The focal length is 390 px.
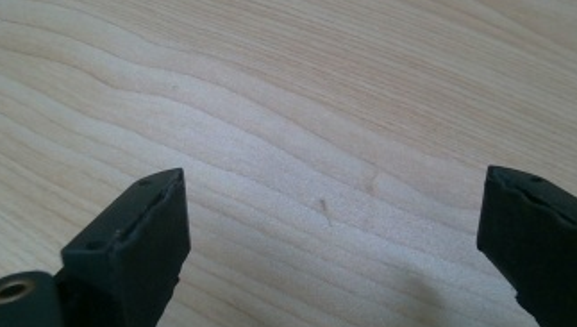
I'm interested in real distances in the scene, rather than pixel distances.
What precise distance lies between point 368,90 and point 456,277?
3.02 inches

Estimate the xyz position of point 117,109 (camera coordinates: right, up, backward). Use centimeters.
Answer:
(-6.5, 2.0, -14.9)

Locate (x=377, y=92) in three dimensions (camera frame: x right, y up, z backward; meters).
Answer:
(0.036, 0.029, -0.154)

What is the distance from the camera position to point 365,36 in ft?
0.559

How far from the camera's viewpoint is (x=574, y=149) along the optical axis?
0.141 metres

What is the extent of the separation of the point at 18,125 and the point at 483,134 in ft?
0.566

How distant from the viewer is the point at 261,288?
0.377 feet

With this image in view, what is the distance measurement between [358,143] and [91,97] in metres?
0.104

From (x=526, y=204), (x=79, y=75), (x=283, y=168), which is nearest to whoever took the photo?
(x=526, y=204)

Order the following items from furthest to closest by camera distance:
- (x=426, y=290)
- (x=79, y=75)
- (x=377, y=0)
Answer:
(x=377, y=0), (x=79, y=75), (x=426, y=290)

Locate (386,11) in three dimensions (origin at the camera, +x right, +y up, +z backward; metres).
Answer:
(0.046, 0.071, -0.179)

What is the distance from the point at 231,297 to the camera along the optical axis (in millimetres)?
114

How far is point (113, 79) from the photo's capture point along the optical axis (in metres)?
0.156

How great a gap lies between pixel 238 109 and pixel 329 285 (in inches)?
2.87

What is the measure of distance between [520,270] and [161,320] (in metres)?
0.092

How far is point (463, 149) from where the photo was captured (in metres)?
0.140

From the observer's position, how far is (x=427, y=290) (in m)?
0.115

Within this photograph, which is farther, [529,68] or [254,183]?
[529,68]

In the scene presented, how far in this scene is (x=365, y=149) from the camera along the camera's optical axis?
140 millimetres

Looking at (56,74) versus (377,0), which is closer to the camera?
(56,74)

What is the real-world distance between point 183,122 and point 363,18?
95mm

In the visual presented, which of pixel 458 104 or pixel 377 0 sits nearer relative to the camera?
pixel 458 104

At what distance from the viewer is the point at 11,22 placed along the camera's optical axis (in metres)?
0.174
